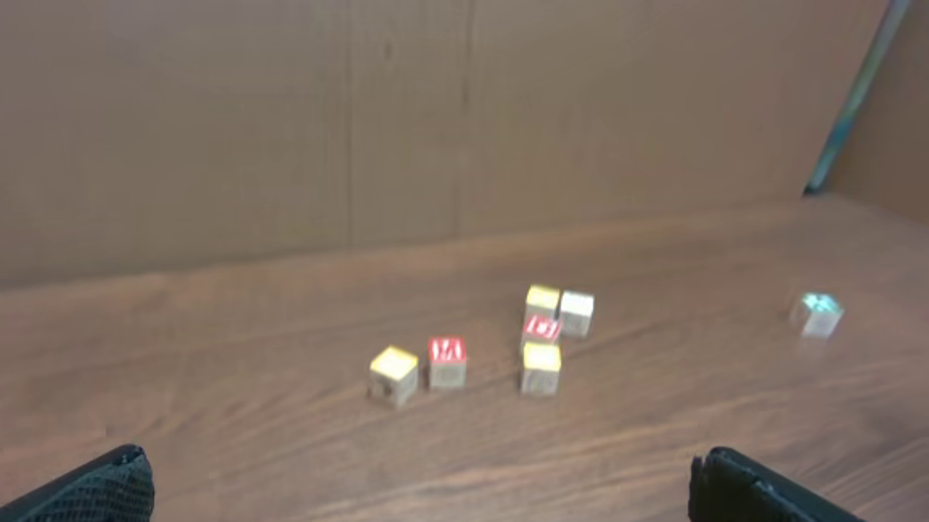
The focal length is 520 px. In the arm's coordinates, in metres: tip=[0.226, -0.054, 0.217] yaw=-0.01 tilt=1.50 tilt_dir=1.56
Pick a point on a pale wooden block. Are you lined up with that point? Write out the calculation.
Pale wooden block: pixel (394, 363)
Going straight down, the gripper lands: below the picture
Error right in the picture ≈ -0.008 m
Error up in the picture ≈ 0.279 m
Picture right, in the arm's axes = (cos(yaw), sin(yaw)) = (cos(-0.01), sin(-0.01)) = (1.000, -0.010)
Picture up, in the arm's axes = (-sin(yaw), cos(yaw)) = (0.010, 1.000)
Move = error right * picture right + error up * picture up = -0.008 * (1.000, -0.010) + 0.279 * (0.010, 1.000) = (-0.005, 0.279) m
Target = tip + move = (0.226, -0.054) + (-0.005, 0.279) = (0.221, 0.225) m
Distance to move = sqrt((-0.005)^2 + 0.279^2) = 0.279 m
Lined up (within 0.02 m)? 0.279 >= 0.02, so no
